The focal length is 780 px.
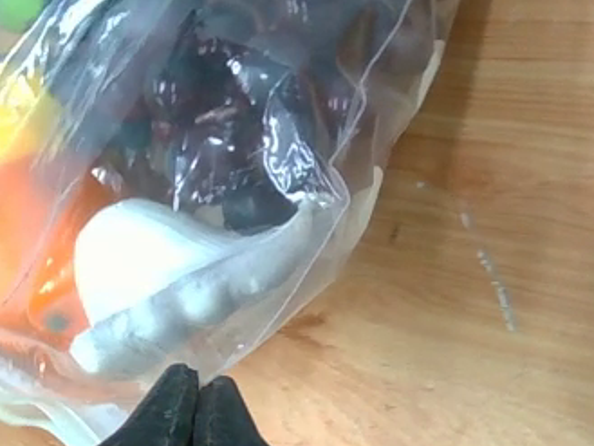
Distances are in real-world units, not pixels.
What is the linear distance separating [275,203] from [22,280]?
8.7 cm

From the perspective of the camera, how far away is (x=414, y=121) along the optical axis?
0.830ft

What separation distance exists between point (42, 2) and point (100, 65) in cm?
7.9

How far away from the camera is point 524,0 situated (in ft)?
0.781

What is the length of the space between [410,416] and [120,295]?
10.3cm

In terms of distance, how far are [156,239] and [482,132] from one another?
109 millimetres

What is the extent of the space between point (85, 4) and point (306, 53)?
75 millimetres

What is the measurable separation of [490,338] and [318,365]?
0.198ft

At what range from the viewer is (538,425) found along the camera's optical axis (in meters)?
0.215

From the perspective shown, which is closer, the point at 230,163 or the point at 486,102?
the point at 230,163

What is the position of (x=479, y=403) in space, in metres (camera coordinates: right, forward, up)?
(0.052, 0.226, -0.053)

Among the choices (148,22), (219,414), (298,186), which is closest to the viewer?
(219,414)

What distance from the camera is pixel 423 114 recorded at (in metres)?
0.252

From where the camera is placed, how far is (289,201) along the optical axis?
181mm

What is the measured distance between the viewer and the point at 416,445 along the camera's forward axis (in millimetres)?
235

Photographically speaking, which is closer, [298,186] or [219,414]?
[219,414]

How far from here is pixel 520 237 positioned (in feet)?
0.745

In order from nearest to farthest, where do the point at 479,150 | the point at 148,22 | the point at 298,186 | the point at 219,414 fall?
the point at 219,414 < the point at 298,186 < the point at 148,22 < the point at 479,150

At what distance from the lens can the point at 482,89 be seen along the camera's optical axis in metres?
0.242

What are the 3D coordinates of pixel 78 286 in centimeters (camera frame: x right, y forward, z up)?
(-5.8, 20.1, -1.7)

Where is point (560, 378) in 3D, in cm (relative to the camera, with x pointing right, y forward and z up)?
(7.1, 21.4, -4.3)

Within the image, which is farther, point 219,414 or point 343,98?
point 343,98

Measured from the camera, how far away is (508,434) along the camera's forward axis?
0.721ft
